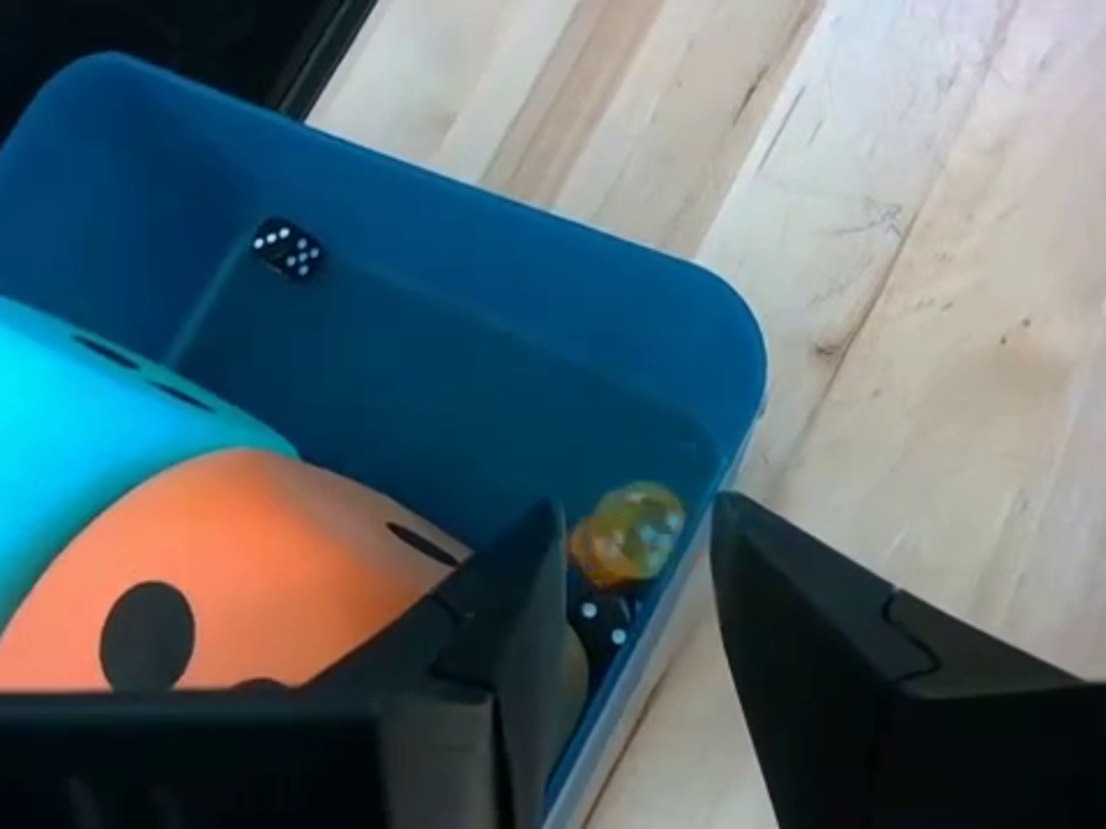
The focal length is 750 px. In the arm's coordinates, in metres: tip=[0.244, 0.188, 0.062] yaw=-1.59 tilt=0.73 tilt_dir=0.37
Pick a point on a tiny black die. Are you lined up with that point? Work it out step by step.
Tiny black die: at (286, 249)
Where the gripper would land if lowered vertically: (723, 577)
Error right in the image: about -0.117 m
Error up in the image: about 0.094 m
Image right, in the arm's axes = (cos(yaw), sin(yaw)) = (cos(-1.59), sin(-1.59)) = (-0.019, -1.000)
Image up, in the arm's axes = (-sin(yaw), cos(yaw)) = (1.000, -0.019)
Move = error right * image right + error up * image up = -0.117 * (-0.019, -1.000) + 0.094 * (1.000, -0.019) = (0.096, 0.115) m
Goal = tip + move = (0.244, 0.188) + (0.096, 0.115) = (0.340, 0.303) m
Length of the move = sqrt(0.096^2 + 0.115^2) = 0.150 m
Lined up (within 0.02 m)? 0.150 >= 0.02, so no
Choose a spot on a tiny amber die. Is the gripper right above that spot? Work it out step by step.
Tiny amber die: at (627, 535)
Where the gripper would land if lowered vertically: (723, 577)
Error right in the image: about -0.018 m
Error up in the image: about 0.009 m
Image right, in the arm's axes = (cos(yaw), sin(yaw)) = (cos(-1.59), sin(-1.59)) = (-0.019, -1.000)
Image up, in the arm's axes = (-sin(yaw), cos(yaw)) = (1.000, -0.019)
Move = error right * image right + error up * image up = -0.018 * (-0.019, -1.000) + 0.009 * (1.000, -0.019) = (0.009, 0.018) m
Goal = tip + move = (0.244, 0.188) + (0.009, 0.018) = (0.253, 0.206) m
Length of the move = sqrt(0.009^2 + 0.018^2) = 0.02012 m
Lined up (within 0.02 m)? 0.02012 >= 0.02, so no
